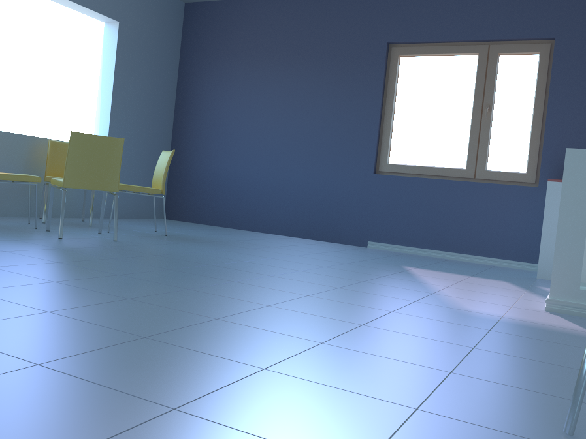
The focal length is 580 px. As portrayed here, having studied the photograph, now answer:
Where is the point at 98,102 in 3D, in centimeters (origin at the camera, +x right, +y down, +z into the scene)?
(-198, -119, 587)

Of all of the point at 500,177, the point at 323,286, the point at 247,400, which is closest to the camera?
the point at 247,400

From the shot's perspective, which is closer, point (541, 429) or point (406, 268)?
point (541, 429)

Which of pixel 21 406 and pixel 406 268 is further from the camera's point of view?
pixel 406 268

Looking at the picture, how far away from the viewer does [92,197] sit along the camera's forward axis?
4.85 meters

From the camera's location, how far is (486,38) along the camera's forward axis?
509 cm

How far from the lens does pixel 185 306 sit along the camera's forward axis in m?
2.10

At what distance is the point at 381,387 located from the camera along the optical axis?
141cm

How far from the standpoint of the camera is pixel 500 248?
503cm

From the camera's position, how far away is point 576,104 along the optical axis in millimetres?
4762

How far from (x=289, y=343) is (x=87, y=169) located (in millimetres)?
2579

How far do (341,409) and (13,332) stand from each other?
0.91 m

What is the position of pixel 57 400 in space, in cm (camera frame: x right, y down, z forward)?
(-45, 35, 112)

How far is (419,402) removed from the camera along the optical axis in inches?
52.2

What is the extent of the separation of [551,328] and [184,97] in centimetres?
513

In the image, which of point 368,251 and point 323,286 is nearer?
point 323,286

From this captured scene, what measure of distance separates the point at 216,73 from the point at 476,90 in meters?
2.82

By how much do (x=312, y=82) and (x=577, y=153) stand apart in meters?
3.47

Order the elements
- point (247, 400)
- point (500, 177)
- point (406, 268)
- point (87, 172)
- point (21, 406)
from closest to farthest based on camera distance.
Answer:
point (21, 406)
point (247, 400)
point (87, 172)
point (406, 268)
point (500, 177)

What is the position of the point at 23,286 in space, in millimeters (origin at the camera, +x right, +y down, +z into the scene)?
(-1000, 247, 2160)

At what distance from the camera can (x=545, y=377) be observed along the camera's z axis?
164 centimetres

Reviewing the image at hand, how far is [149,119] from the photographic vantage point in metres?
6.31

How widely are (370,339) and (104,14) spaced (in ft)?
15.9
